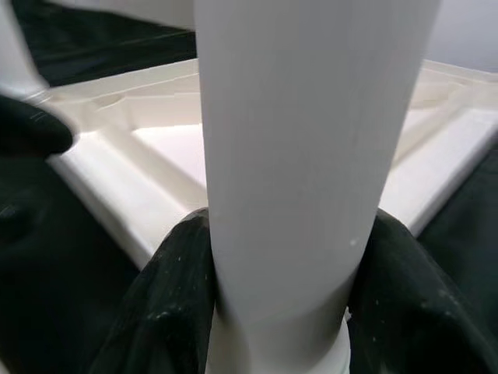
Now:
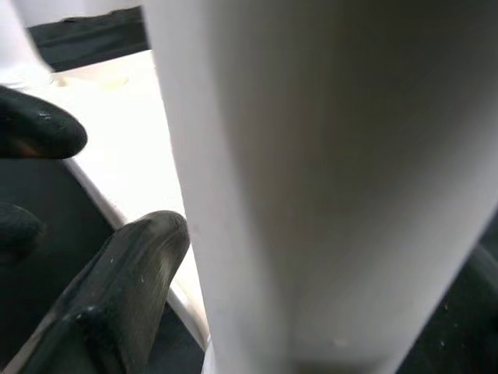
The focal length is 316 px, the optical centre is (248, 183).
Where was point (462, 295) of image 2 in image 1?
on the gripper
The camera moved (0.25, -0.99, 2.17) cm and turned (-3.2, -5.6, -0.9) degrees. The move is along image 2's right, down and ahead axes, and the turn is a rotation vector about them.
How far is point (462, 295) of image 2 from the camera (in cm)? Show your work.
Match in image 1: it moves with the camera, so can't triangulate
Estimated depth ≈ 6.2 cm
